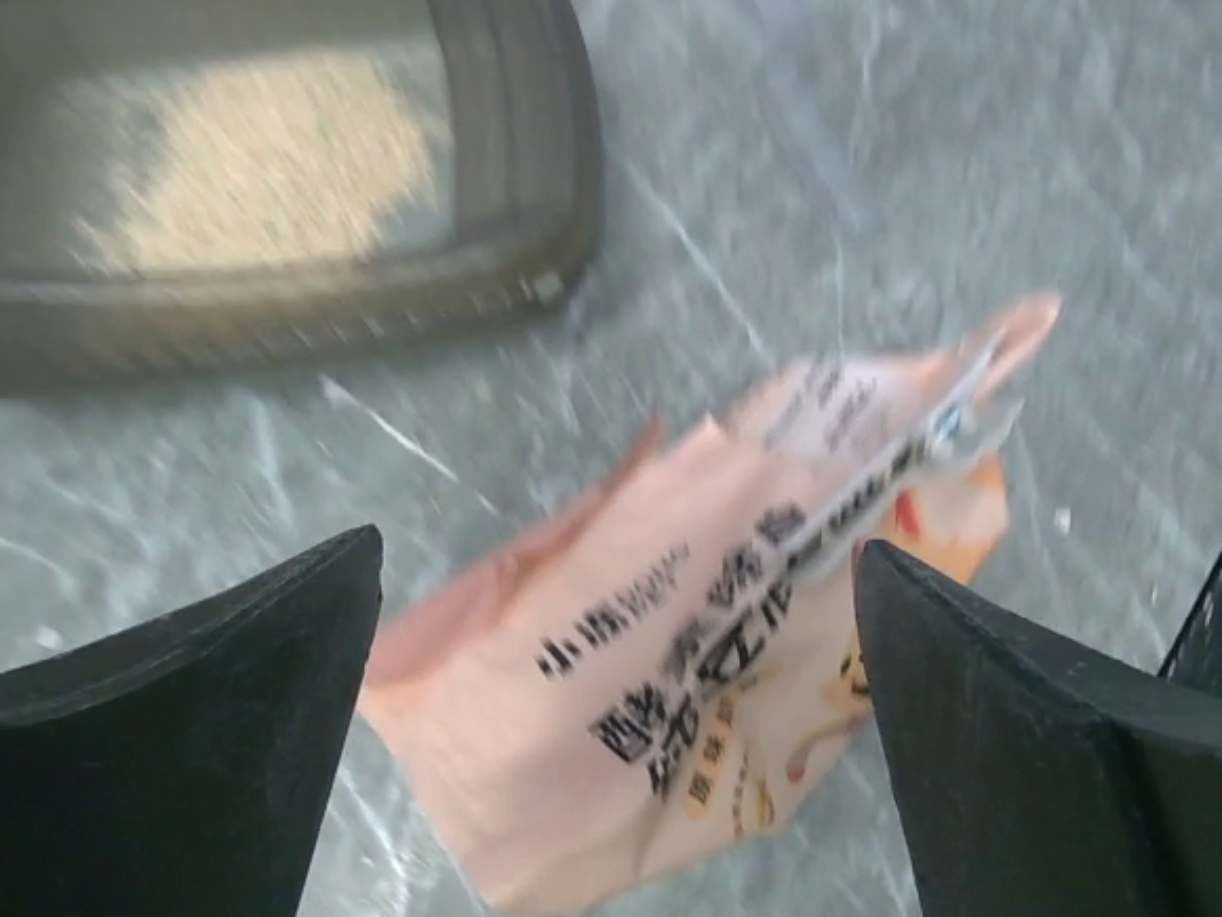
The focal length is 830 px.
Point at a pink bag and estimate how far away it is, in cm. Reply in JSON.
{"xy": [633, 690], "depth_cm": 24.0}
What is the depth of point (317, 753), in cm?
12.0
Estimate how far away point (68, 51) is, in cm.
48.1
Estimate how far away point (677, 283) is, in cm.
46.6
